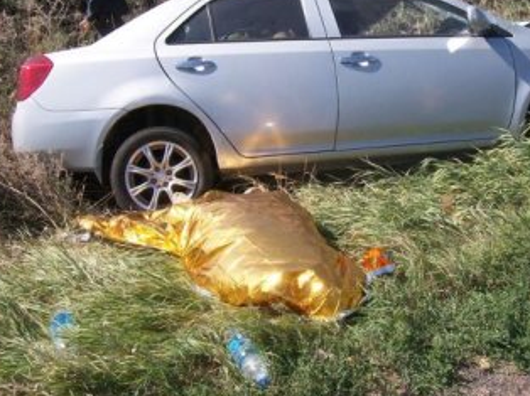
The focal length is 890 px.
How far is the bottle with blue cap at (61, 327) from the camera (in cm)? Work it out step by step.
Endpoints: (70, 311), (55, 346)
True size ≈ 16.6 cm
Size in the image = √((70 − 55)² + (346 − 311)²) = 38 px
Distance from the camera = focal length × true size ÷ size in the image = 890 × 16.6 ÷ 38 = 388.8 cm
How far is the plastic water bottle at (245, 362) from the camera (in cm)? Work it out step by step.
Endpoints: (228, 336), (269, 384)
True size ≈ 25.6 cm
Size in the image = √((269 − 228)² + (384 − 336)²) = 63 px
Distance from the camera = focal length × true size ÷ size in the image = 890 × 25.6 ÷ 63 = 361.7 cm
